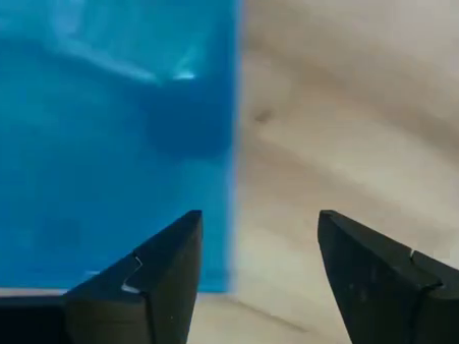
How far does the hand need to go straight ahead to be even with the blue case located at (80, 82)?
approximately 0.065 metres

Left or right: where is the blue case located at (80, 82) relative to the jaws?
left

